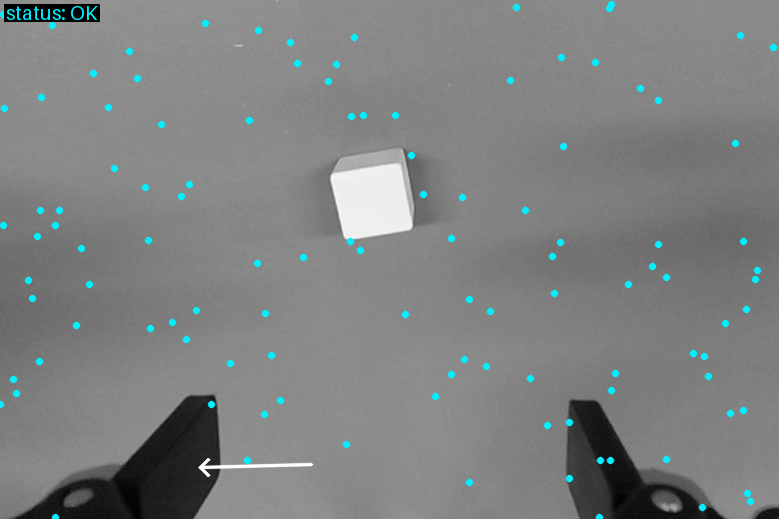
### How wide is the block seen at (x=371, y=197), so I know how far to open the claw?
54 mm

